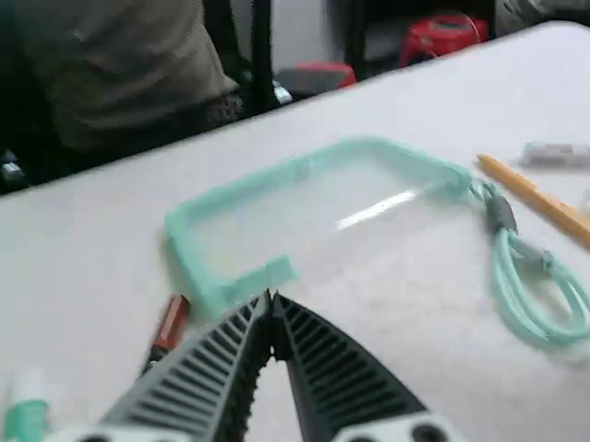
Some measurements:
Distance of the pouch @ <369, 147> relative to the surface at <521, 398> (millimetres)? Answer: 210 mm
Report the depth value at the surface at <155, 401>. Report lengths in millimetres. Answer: 83 mm
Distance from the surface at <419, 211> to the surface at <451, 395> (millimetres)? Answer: 118 mm
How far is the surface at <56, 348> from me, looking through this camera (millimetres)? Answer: 241 mm
